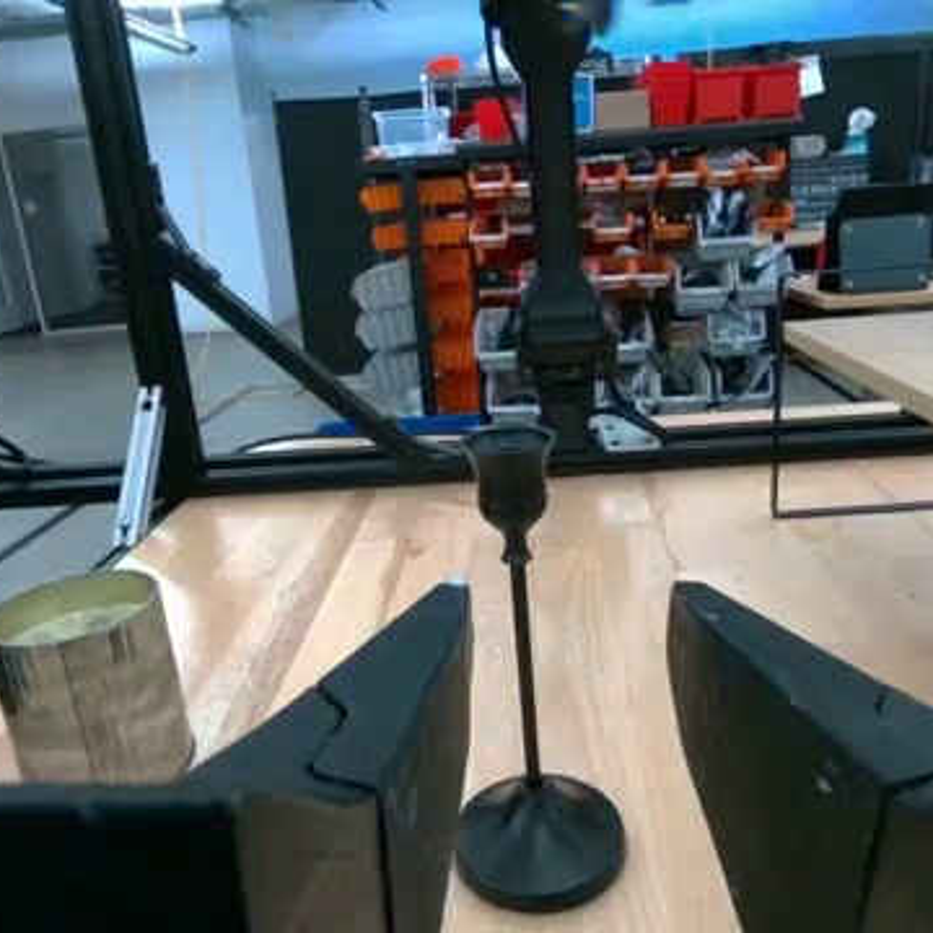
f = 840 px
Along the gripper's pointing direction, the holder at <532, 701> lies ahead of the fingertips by 6 in.
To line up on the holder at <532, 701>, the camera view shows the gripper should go down.
